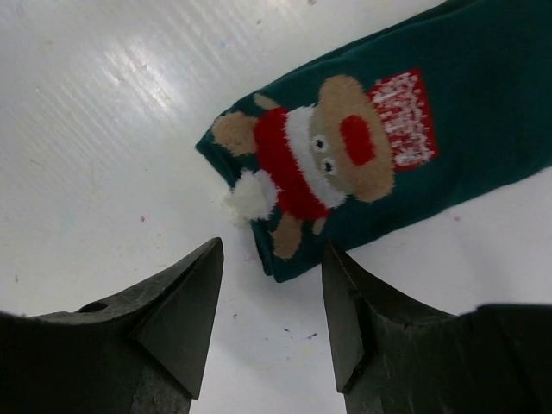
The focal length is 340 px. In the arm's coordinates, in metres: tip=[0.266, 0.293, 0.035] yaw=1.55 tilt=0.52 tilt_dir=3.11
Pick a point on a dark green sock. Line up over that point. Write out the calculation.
Dark green sock: at (424, 116)
Spot straight below the gripper: (272, 232)
Offset right in the image ≈ 0.067 m
Offset up in the image ≈ 0.054 m
Image right, in the arm's axes = (cos(yaw), sin(yaw)) = (cos(1.55), sin(1.55)) = (0.021, 1.000)
Image up, in the arm's axes = (-sin(yaw), cos(yaw)) = (-1.000, 0.021)
Move = offset right · image right + offset up · image up = 0.067 · (0.021, 1.000) + 0.054 · (-1.000, 0.021) = (-0.053, 0.068) m
Target = tip + move = (0.266, 0.293) + (-0.053, 0.068) = (0.213, 0.361) m
Distance to move = √((-0.053)² + 0.068²) = 0.086 m
Lined up to begin with (within 0.02 m)? 0.086 ≥ 0.02, so no
